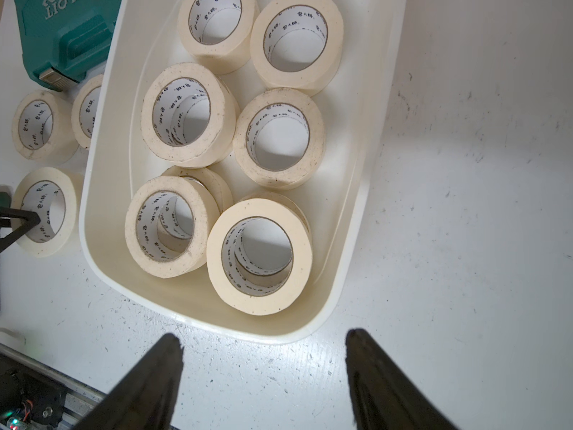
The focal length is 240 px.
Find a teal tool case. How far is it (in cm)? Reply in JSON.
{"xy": [66, 29], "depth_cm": 37.9}
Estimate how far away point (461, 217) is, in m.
0.281
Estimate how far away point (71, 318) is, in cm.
40.4
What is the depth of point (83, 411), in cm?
38.9
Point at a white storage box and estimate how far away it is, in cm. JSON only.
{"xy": [147, 48], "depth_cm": 35.2}
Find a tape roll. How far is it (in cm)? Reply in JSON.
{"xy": [305, 73], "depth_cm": 29.8}
